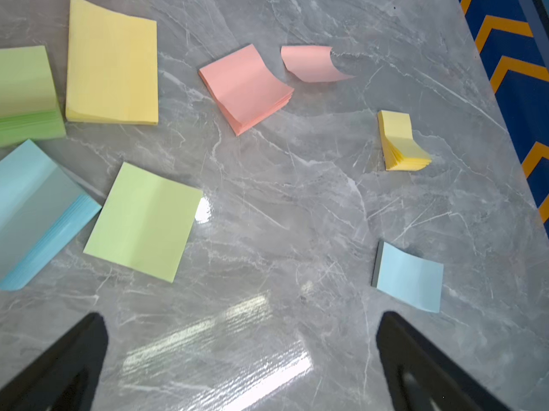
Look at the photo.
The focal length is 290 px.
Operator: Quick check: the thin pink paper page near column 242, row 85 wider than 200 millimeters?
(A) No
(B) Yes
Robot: A
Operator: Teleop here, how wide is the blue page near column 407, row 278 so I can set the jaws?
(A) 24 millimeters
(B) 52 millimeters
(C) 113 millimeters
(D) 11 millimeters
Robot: B
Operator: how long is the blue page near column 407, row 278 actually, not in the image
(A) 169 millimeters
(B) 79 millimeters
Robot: B
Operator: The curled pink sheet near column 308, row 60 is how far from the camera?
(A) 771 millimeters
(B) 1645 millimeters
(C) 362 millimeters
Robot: C
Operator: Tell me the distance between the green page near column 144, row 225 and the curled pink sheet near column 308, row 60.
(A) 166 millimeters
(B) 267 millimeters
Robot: B
